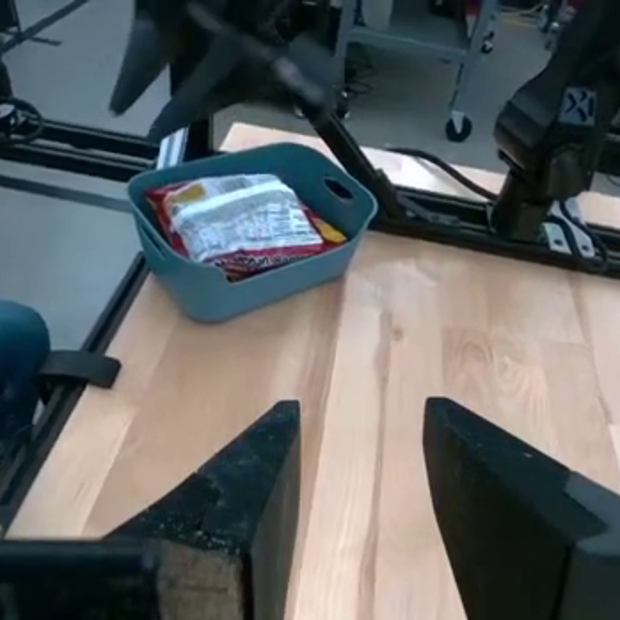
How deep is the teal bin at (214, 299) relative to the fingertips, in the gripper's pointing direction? Roughly 35.6 centimeters
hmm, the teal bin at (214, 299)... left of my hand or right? Left
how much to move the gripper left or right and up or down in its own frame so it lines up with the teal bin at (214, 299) 8.6 centimeters left, 9.2 centimeters down
